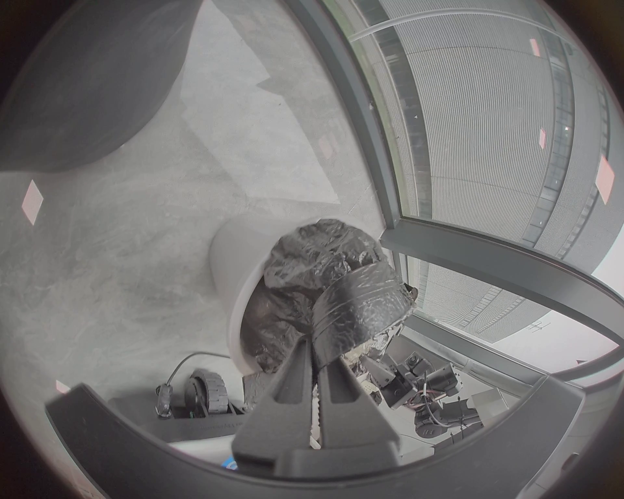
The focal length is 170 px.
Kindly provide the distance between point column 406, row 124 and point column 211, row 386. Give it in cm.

approx. 88.2 cm

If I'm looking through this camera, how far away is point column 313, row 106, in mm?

approx. 343 mm

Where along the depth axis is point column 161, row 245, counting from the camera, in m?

approx. 0.237 m

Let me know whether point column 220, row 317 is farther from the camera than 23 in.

no

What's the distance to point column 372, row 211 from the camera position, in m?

approx. 0.651 m

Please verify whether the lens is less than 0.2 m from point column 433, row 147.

no

